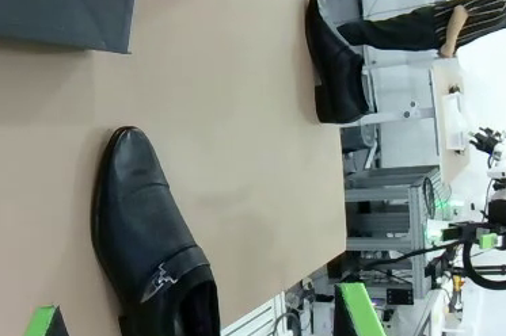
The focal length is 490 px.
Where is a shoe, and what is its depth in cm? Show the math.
Position in the image: (155, 266)
Opposite edges: (103, 269), (193, 241)
Size in pixels = √((193 − 103)² + (269 − 241)²) = 94 px
Physical size ≈ 9.8 cm
Depth = focal length × physical size ÷ size in pixels = 490 × 9.8 ÷ 94 = 51.1 cm
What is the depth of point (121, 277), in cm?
49.2
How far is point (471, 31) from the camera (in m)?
2.600
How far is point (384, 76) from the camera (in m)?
3.650
